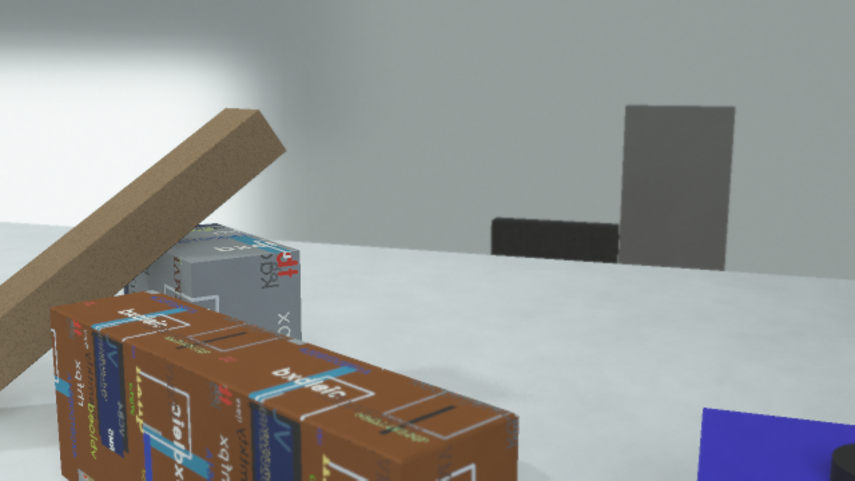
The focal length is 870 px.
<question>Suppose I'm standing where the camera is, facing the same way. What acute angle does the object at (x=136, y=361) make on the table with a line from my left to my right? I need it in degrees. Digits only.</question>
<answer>45</answer>
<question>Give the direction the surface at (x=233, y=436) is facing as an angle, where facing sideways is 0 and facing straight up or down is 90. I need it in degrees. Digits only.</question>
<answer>0</answer>
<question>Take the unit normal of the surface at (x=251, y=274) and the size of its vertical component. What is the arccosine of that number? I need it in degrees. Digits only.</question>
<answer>90</answer>
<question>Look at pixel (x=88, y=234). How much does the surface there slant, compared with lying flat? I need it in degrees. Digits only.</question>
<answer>35</answer>
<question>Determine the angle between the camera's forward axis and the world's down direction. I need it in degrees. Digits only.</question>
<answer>80</answer>
